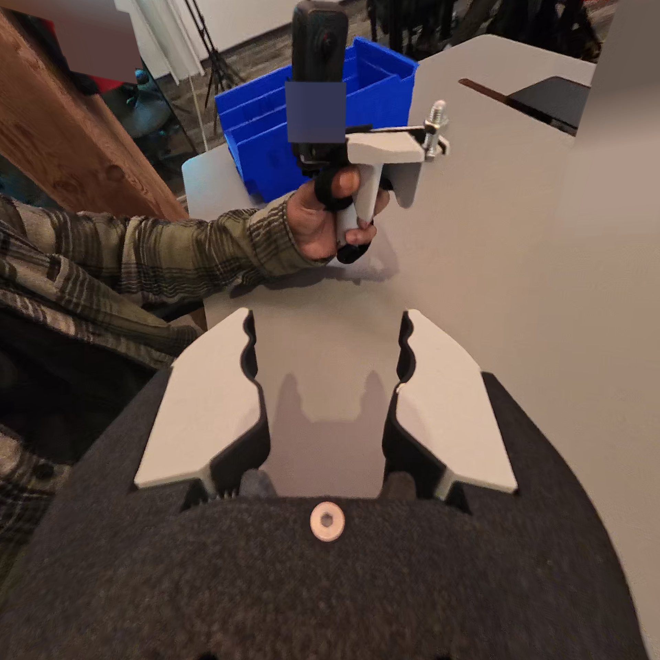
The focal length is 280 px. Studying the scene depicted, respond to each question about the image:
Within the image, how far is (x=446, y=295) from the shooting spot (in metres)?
0.311

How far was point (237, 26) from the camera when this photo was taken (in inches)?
140.61

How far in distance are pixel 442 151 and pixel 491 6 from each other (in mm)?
2496

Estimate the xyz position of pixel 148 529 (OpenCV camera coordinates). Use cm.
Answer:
(-3.3, 3.7, 5.1)

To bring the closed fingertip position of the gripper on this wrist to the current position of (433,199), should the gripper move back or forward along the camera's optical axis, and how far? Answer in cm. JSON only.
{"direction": "forward", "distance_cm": 24.9}

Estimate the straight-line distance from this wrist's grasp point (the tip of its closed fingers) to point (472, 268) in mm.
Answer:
251

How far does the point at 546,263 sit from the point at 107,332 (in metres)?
0.488

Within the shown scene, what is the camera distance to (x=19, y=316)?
0.236m

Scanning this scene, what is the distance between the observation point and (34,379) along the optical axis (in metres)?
0.239

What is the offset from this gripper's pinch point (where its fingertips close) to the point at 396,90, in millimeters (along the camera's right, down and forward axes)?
(97, -337, 257)

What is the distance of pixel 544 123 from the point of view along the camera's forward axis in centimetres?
44.1

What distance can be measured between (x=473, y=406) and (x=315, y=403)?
215 millimetres

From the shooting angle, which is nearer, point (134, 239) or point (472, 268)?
point (472, 268)

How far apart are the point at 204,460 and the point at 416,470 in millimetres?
50

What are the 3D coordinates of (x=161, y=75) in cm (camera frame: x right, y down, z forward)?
(-216.5, -326.3, 354.9)

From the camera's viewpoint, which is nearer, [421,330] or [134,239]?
[421,330]

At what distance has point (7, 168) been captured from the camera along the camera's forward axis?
2190mm

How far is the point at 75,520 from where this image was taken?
0.052 metres

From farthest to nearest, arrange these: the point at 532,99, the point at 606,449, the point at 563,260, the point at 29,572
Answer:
1. the point at 532,99
2. the point at 563,260
3. the point at 606,449
4. the point at 29,572

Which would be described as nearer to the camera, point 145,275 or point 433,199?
point 145,275

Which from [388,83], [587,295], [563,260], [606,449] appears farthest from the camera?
[388,83]

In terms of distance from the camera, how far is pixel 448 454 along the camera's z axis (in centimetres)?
6.4

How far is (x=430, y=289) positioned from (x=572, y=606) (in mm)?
300

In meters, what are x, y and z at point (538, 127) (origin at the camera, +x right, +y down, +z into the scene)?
(0.322, -0.313, 0.427)

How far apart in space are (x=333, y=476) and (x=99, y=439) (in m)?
0.211

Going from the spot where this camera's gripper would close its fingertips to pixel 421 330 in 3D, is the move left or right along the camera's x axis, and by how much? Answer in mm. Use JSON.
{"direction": "right", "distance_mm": 36}

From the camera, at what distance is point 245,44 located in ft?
12.285
